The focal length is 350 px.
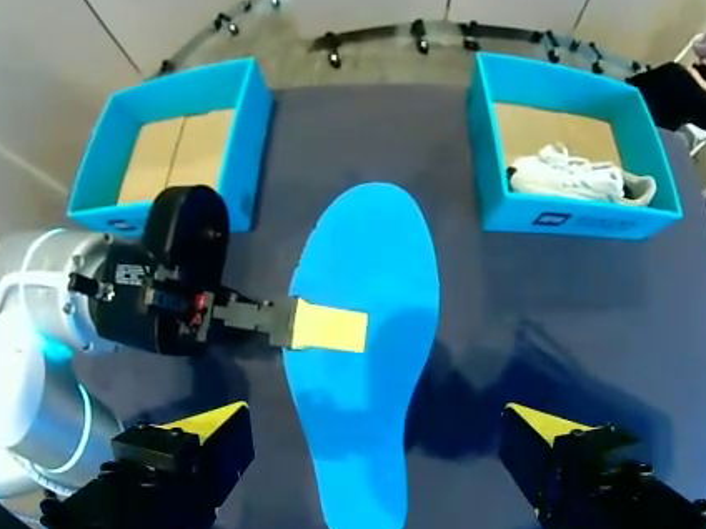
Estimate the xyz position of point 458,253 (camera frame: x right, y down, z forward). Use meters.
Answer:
(0.177, -0.019, 0.570)

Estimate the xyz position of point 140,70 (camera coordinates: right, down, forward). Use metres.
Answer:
(-1.321, -1.199, 1.623)

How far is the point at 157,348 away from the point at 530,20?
2.31 m

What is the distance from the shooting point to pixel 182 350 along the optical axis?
188 mm

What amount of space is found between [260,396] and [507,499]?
18.01 inches

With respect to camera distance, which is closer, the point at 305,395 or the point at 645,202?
the point at 305,395

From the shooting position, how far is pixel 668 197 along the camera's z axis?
43.5 centimetres

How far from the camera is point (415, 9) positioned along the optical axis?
1496mm

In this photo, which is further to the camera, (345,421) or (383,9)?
(383,9)

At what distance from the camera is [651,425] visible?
44.5 centimetres

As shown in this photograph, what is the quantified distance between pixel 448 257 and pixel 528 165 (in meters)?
0.21

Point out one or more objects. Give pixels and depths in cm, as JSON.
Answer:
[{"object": "insole", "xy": [365, 358], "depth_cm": 19.1}]

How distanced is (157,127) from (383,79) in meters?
1.28

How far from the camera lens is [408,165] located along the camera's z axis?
2.034 feet

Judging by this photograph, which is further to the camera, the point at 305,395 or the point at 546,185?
the point at 546,185

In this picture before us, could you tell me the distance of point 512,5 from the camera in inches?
55.60

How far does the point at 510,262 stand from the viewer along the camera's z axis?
21.97 inches

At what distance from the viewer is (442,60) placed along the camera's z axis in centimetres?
165.4
